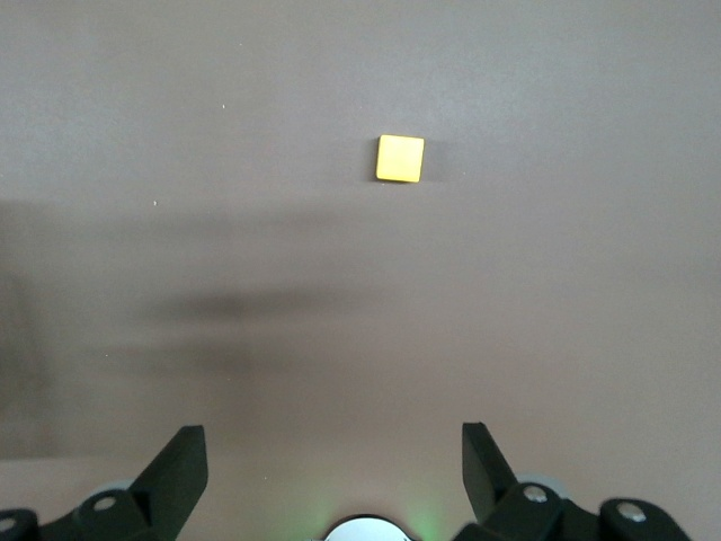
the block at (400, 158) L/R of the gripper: Right
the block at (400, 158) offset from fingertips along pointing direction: 37.6 cm
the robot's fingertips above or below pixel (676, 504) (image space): Above
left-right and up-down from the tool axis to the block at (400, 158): Right by 5.9 cm, then up by 15.3 cm
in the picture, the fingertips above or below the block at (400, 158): Below
